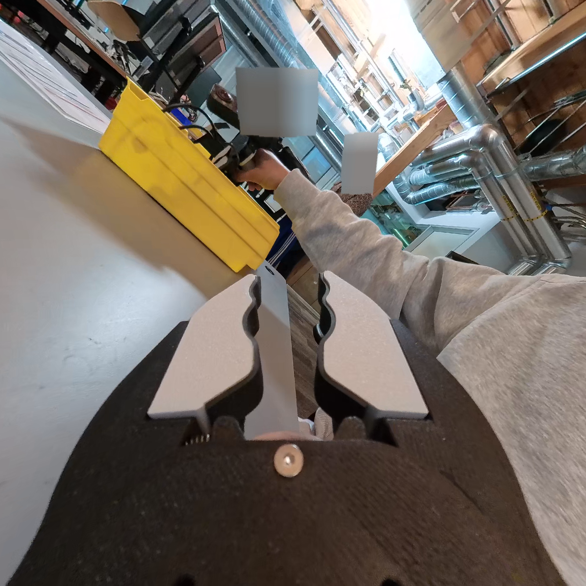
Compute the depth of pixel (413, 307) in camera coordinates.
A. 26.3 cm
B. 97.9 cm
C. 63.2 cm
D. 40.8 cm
D.
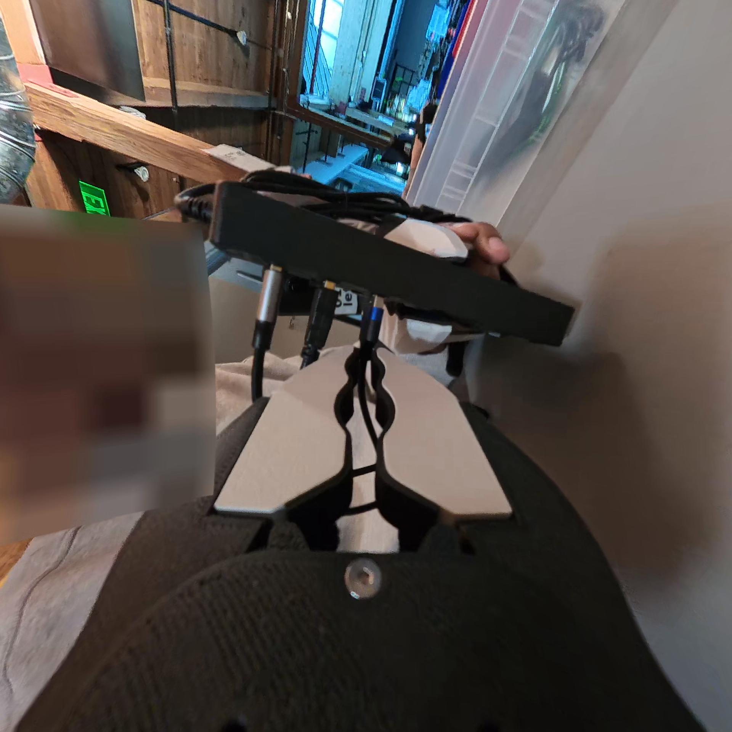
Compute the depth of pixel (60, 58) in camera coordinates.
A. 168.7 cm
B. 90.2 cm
A.
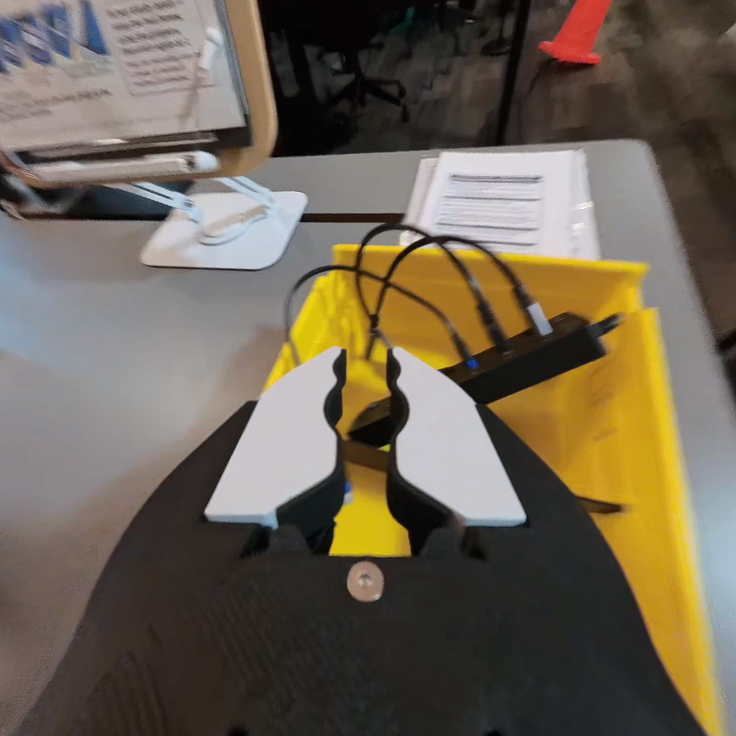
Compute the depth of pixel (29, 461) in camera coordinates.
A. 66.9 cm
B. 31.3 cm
B.
